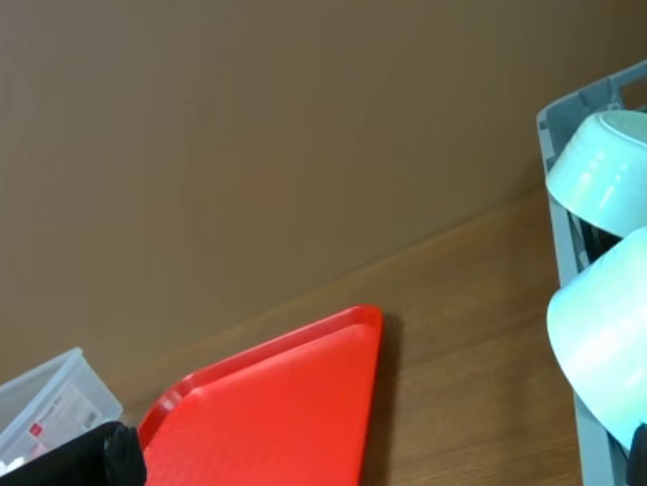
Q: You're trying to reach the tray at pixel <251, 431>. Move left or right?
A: Left
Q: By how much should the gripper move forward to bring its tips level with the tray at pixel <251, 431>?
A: About 29.5 centimeters
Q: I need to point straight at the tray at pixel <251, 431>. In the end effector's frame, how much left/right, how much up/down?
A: Left by 12.3 centimeters; down by 27.0 centimeters
